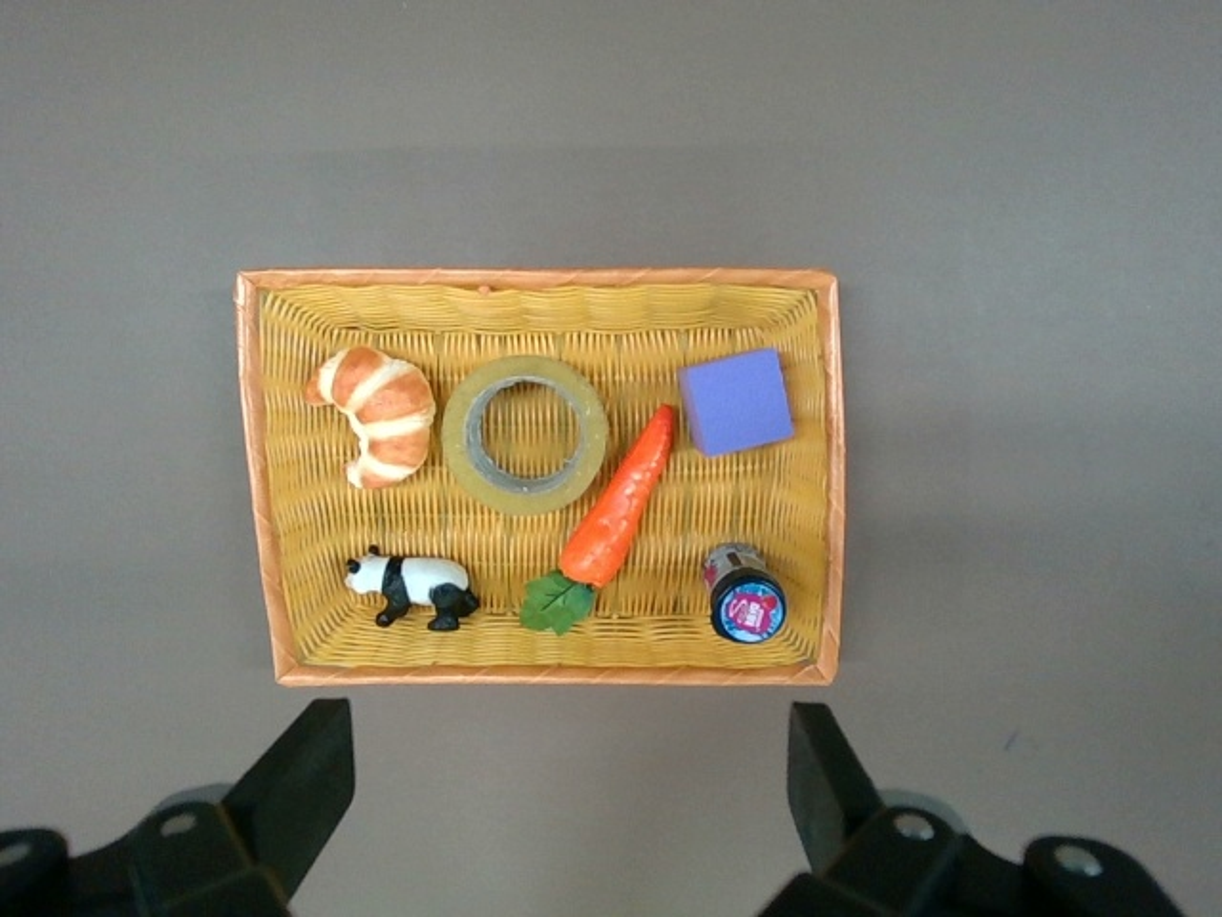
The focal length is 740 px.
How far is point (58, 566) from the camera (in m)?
0.564
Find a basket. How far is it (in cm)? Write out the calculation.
Position in the image: (621, 325)
Endpoints: (251, 477), (843, 475)
Apparent size = sqrt((843 - 251)^2 + (477 - 475)^2) = 592 px
Physical size: about 39.8 cm
Depth = focal length * physical size / apparent size = 740 * 39.8 / 592 = 49.7 cm
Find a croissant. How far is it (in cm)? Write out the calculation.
Position in the image: (384, 396)
Endpoints: (345, 350), (410, 474)
Apparent size = sqrt((410 - 345)^2 + (474 - 350)^2) = 140 px
Physical size: about 9.5 cm
Depth = focal length * physical size / apparent size = 740 * 9.5 / 140 = 50.2 cm
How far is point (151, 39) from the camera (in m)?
0.517
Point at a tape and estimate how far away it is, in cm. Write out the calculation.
Position in the image: (516, 495)
Endpoints: (442, 435), (606, 435)
Apparent size = 606 - 442 = 164 px
Physical size: about 11.1 cm
Depth = focal length * physical size / apparent size = 740 * 11.1 / 164 = 50.1 cm
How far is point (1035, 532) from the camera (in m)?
0.570
